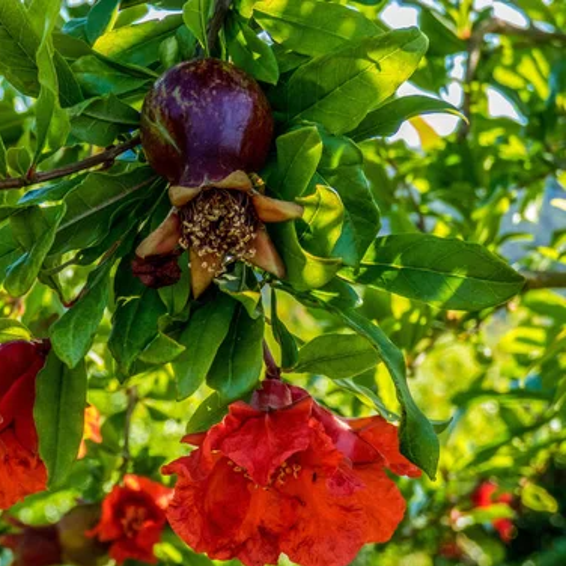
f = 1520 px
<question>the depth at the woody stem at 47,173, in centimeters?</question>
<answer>40.9cm.</answer>
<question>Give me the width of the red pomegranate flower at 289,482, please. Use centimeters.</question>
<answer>6.9cm.</answer>
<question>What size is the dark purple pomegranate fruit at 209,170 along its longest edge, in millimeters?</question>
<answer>55mm.</answer>
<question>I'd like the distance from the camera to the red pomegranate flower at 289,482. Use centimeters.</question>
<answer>42.7cm.</answer>
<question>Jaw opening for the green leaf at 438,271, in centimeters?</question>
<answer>1.9cm.</answer>
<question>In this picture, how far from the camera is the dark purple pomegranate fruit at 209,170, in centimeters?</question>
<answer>39.0cm.</answer>
